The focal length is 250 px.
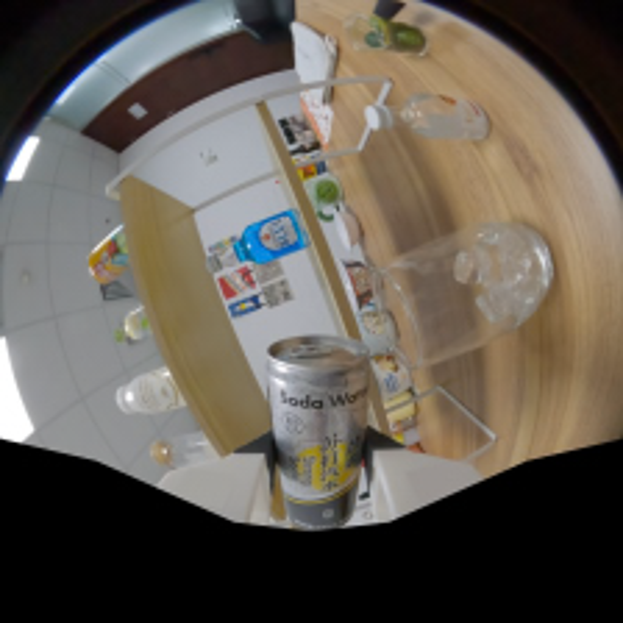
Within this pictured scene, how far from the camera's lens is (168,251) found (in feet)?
0.83

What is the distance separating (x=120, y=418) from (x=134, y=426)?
0.15 metres

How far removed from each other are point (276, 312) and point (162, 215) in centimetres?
181.6

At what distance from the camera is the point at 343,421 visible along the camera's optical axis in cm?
9.8

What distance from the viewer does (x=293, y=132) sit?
0.56 m

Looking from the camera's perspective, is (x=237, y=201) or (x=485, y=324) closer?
(x=485, y=324)

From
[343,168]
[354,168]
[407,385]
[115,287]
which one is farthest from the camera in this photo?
[115,287]

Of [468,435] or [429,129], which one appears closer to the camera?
[429,129]

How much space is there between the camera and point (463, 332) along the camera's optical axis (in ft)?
0.34

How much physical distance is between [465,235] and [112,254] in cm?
32.5

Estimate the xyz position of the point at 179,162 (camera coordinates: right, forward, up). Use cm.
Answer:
(-135.3, 184.3, 154.4)

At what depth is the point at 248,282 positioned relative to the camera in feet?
6.63

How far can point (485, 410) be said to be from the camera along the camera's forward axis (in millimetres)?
257

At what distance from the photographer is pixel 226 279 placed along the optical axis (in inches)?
79.33

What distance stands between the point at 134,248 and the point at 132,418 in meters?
1.92

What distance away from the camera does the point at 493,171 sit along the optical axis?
4.91 inches

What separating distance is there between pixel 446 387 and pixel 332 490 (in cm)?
38.3

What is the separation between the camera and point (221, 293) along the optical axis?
2.03 metres

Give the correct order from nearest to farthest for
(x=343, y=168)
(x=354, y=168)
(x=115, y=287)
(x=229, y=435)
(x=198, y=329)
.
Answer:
(x=229, y=435) → (x=198, y=329) → (x=354, y=168) → (x=343, y=168) → (x=115, y=287)

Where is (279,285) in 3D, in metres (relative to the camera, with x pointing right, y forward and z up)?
(-0.271, 2.029, 0.238)

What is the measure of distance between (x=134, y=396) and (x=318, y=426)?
25.9cm

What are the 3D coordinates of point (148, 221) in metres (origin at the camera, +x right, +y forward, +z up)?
(-0.188, 0.219, 0.107)

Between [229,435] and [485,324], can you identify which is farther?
[229,435]
